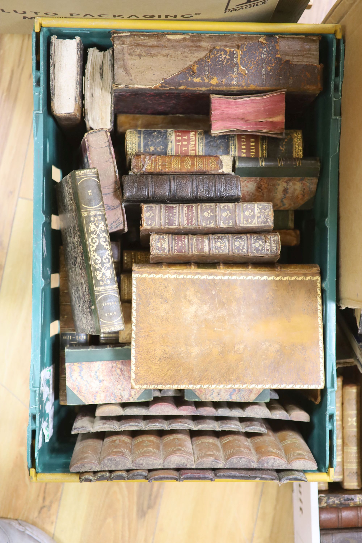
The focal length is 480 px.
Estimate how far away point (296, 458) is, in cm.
62.6
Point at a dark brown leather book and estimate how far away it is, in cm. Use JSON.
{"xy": [207, 69], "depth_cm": 61.6}
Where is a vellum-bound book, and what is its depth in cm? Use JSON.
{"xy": [227, 328], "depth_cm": 62.1}
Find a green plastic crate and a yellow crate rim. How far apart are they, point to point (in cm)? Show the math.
Green plastic crate: at (50, 238), depth ≈ 67.1 cm
Yellow crate rim: at (184, 25), depth ≈ 62.0 cm
Offset in the image plane ≈ 33.1 cm
Depth offset = 67.1 − 62.0 = 5.1 cm
Distance = √(offset in the image plane² + depth offset²) = √(33.1² + 5.1²) = 33.5 cm
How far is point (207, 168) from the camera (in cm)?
62.8
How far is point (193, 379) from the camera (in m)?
0.618
